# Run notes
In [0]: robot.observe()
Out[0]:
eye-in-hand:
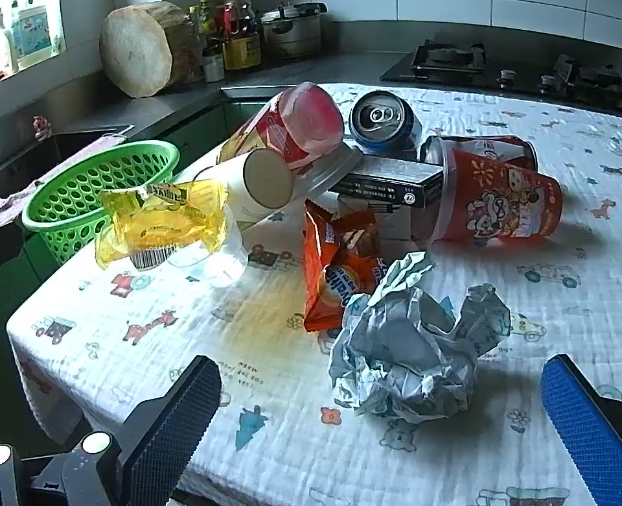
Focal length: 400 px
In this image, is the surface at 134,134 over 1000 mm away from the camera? No
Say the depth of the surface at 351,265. 280 mm
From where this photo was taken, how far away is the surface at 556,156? 457 mm
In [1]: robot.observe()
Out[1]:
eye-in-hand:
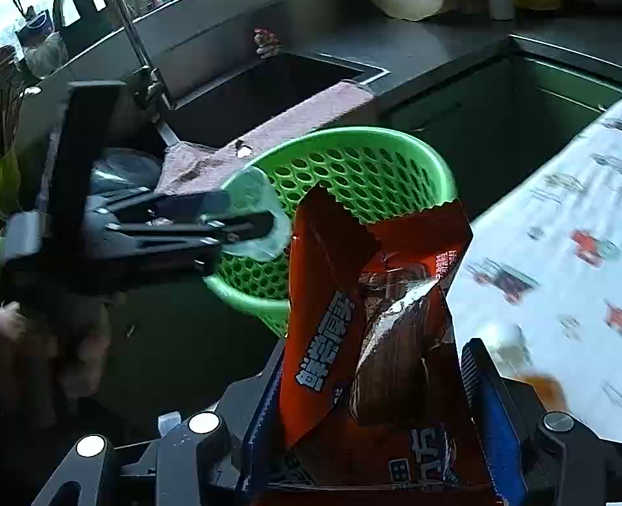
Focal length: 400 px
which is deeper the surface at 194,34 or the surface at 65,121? The surface at 194,34
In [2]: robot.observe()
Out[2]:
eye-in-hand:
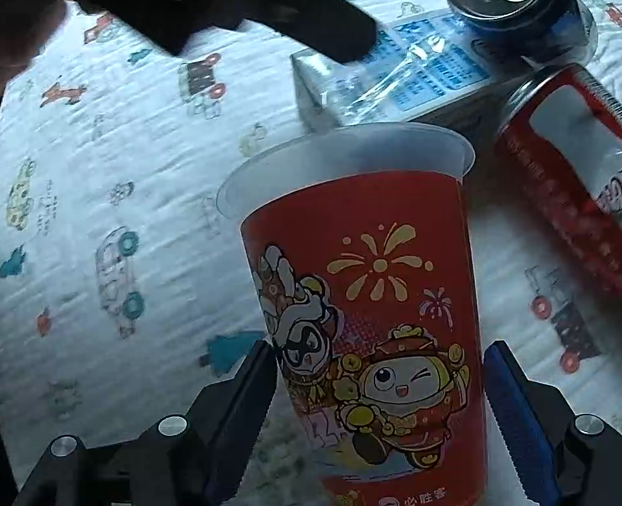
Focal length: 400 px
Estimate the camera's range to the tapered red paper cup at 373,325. 97 mm
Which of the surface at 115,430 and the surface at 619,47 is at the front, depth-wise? The surface at 115,430
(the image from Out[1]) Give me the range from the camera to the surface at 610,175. 312 mm
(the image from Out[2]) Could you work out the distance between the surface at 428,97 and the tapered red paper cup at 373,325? 110 mm
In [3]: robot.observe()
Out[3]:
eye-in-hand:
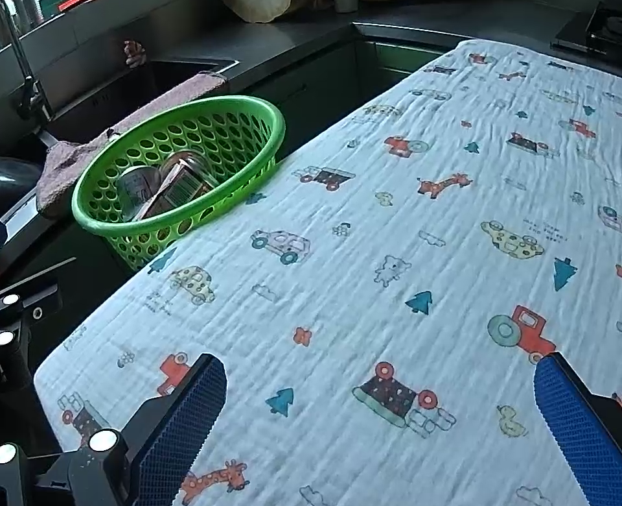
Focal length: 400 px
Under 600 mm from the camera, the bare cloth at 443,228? Yes
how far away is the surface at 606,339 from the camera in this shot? 195 mm
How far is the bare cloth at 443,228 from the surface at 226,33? 905 mm
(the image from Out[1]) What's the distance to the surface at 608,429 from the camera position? 179 mm
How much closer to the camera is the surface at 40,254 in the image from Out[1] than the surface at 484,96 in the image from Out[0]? 540 mm
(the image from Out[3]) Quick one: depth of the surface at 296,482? 186 mm
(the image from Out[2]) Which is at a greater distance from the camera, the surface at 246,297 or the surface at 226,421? The surface at 246,297
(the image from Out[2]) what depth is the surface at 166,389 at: 166 mm
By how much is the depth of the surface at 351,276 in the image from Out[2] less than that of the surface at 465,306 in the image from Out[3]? 142 mm
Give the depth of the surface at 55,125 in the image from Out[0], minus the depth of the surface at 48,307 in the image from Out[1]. 849 mm
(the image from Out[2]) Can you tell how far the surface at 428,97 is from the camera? 157 mm
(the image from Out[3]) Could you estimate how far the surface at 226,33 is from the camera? 923 mm
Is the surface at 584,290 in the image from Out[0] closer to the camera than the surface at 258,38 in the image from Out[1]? Yes
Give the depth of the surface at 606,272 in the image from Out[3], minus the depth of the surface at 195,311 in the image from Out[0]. -82 mm
